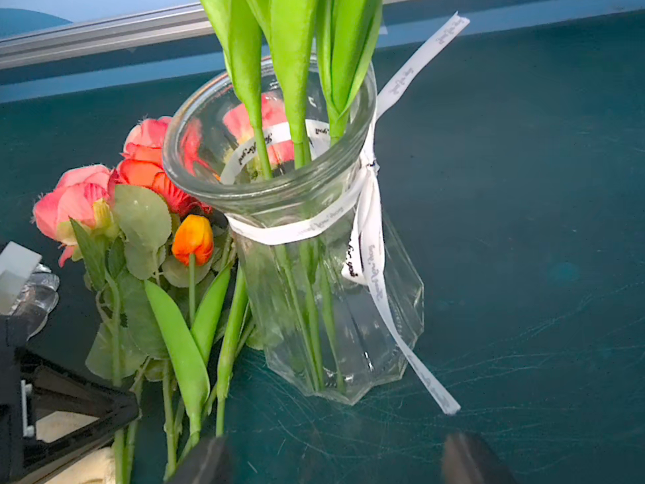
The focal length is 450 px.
If someone wrongly assumed the orange tulip at (192, 241) and the white ribbon at (364, 257) were equally far from the camera, would they overestimate or underestimate how big the orange tulip at (192, 241) is compared with the white ribbon at (364, 257)?
[A] underestimate
[B] overestimate
=> [A]
After releasing the orange tulip at (192, 241), which way in the camera image should the wrist move to get to the white ribbon at (364, 257), right or left?
[A] right
[B] left
=> [A]
Knock the orange tulip at (192, 241) into the white ribbon at (364, 257): which way does the white ribbon at (364, 257) go on camera, right or left?
[A] left
[B] right
=> [B]
